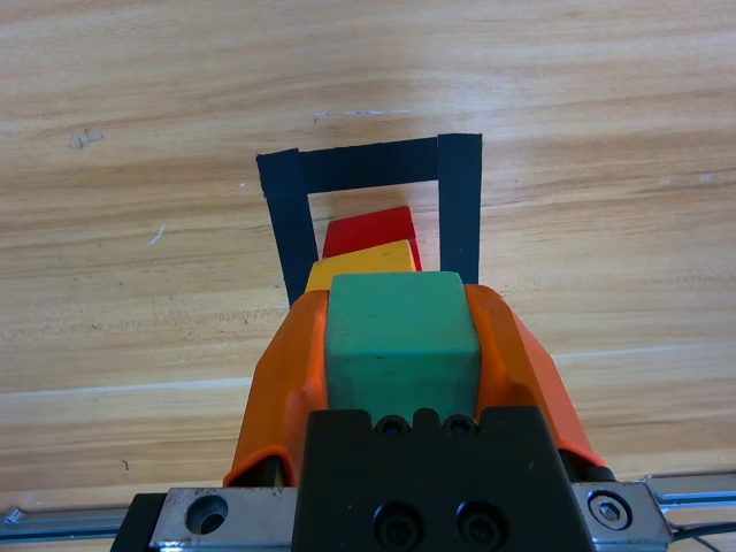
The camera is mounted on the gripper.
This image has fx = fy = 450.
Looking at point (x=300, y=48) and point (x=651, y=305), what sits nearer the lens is point (x=300, y=48).
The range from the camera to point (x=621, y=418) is 285 millimetres.
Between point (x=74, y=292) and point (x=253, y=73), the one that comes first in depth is point (x=253, y=73).
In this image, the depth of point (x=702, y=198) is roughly 214 millimetres.
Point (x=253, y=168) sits 209 millimetres from the camera.
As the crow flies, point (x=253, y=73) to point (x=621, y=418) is 289 millimetres.
